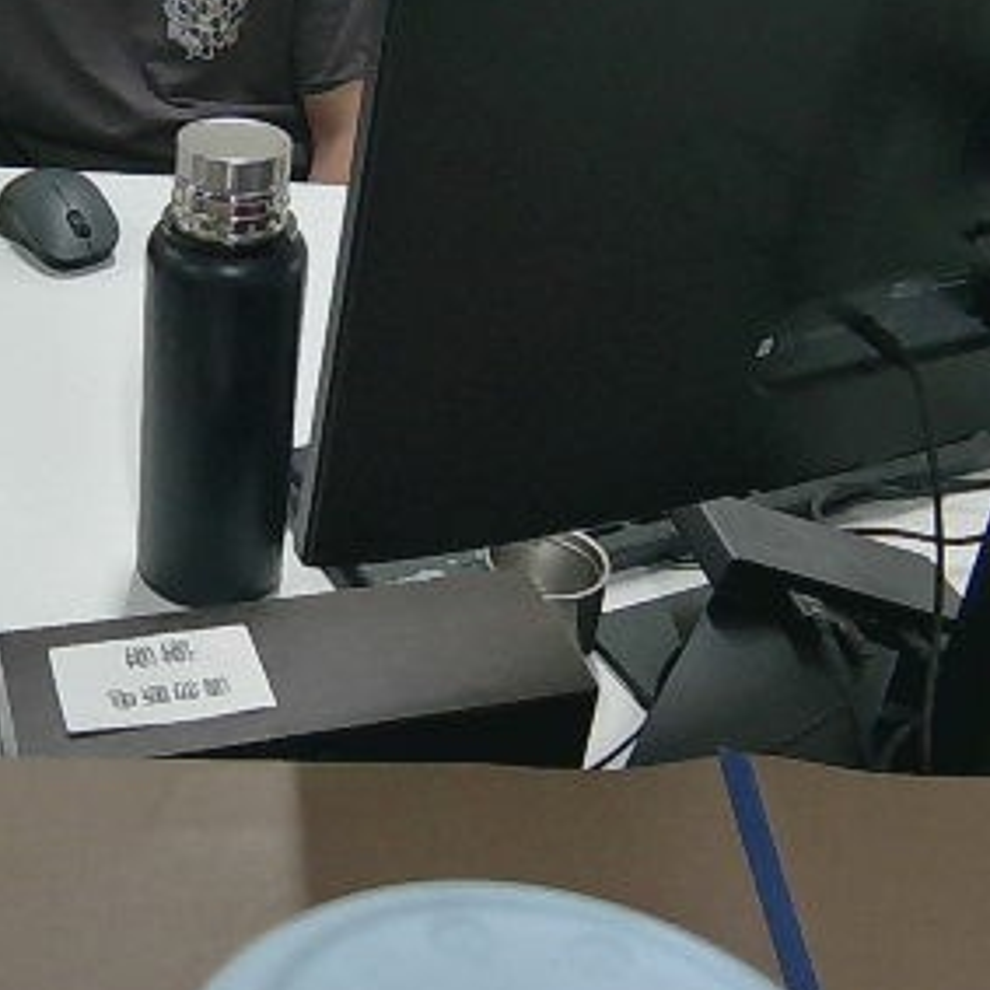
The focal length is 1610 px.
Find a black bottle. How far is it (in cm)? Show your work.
Location: (225, 292)
Endpoints: (146, 358), (296, 365)
Apparent size = sqrt((296 - 146)**2 + (365 - 358)**2) = 150 px
Real size ~ 6.6 cm
Depth = focal length * real size / apparent size = 1610 * 6.6 / 150 = 70.8 cm
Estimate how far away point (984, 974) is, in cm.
48.6
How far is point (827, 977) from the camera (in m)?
0.480
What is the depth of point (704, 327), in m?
0.581
